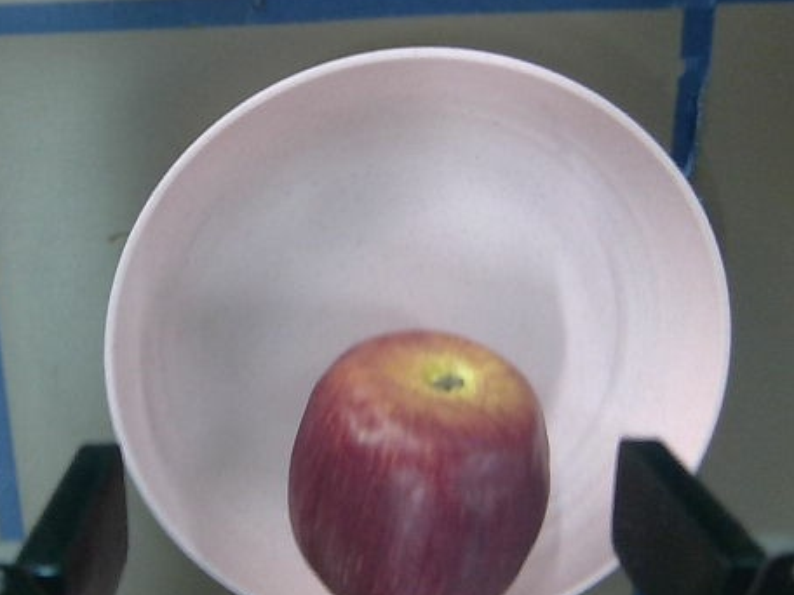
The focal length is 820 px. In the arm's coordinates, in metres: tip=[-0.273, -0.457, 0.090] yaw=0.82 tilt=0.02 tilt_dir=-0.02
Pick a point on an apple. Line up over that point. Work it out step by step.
Apple: at (420, 458)
Where the gripper would land: (346, 303)
Offset right in the image ≈ 0.017 m
Offset up in the image ≈ -0.021 m
Image right, in the arm's axes = (cos(yaw), sin(yaw)) = (cos(0.82), sin(0.82)) = (0.682, 0.731)
Image up, in the arm's axes = (-sin(yaw), cos(yaw)) = (-0.731, 0.682)
Move = offset right · image right + offset up · image up = 0.017 · (0.682, 0.731) + (-0.021) · (-0.731, 0.682) = (0.027, -0.002) m
Target = tip + move = (-0.273, -0.457) + (0.027, -0.002) = (-0.246, -0.459) m
Distance to move = √(0.027² + (-0.002)²) = 0.027 m
Lined up before the move (within 0.02 m)? 0.027 ≥ 0.02, so no
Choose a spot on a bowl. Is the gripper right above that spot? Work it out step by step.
Bowl: at (458, 190)
Where the gripper would land: (346, 303)
Offset right in the image ≈ 0.037 m
Offset up in the image ≈ 0.038 m
Image right, in the arm's axes = (cos(yaw), sin(yaw)) = (cos(0.82), sin(0.82)) = (0.682, 0.731)
Image up, in the arm's axes = (-sin(yaw), cos(yaw)) = (-0.731, 0.682)
Move = offset right · image right + offset up · image up = 0.037 · (0.682, 0.731) + 0.038 · (-0.731, 0.682) = (-0.003, 0.053) m
Target = tip + move = (-0.273, -0.457) + (-0.003, 0.053) = (-0.276, -0.404) m
Distance to move = √((-0.003)² + 0.053²) = 0.053 m
Lined up (within 0.02 m)? 0.053 ≥ 0.02, so no
